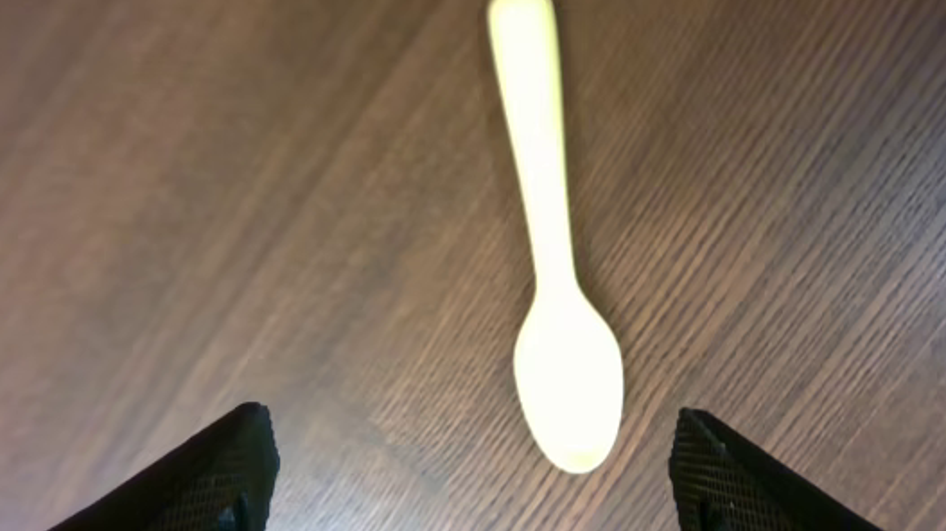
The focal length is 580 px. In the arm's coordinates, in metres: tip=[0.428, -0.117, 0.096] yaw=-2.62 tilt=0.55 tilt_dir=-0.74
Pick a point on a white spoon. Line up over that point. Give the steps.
White spoon: at (568, 354)
Going straight down, the gripper lands at: (527, 354)
Offset right in the picture ≈ 0.013 m
Offset up in the picture ≈ 0.001 m
Picture right, in the arm's axes = (cos(yaw), sin(yaw)) = (cos(-2.62), sin(-2.62)) = (-0.867, -0.498)
Picture up, in the arm's axes = (-sin(yaw), cos(yaw)) = (0.498, -0.867)
Move = offset right × picture right + offset up × picture up = 0.013 × (-0.867, -0.498) + 0.001 × (0.498, -0.867) = (-0.011, -0.007) m
New position = tip + move = (0.428, -0.117) + (-0.011, -0.007) = (0.417, -0.124) m
Distance to move = √((-0.011)² + (-0.007)²) = 0.013 m
Lined up to begin with (within 0.02 m)? 0.013 < 0.02, so yes
